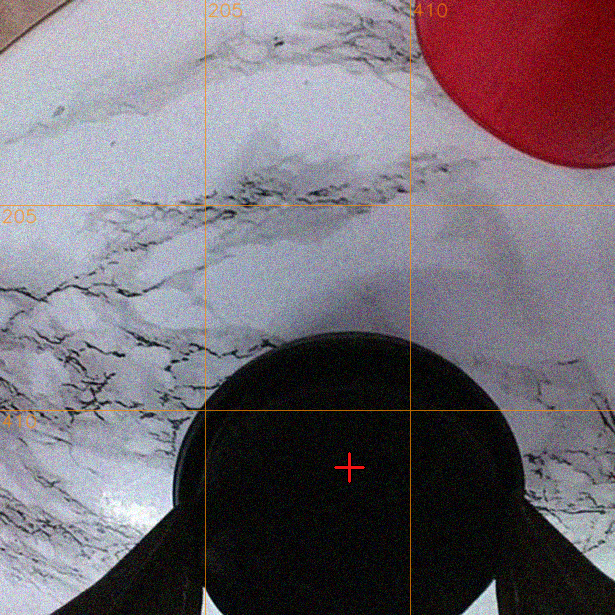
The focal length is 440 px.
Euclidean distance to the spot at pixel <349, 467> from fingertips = 0.8 in.
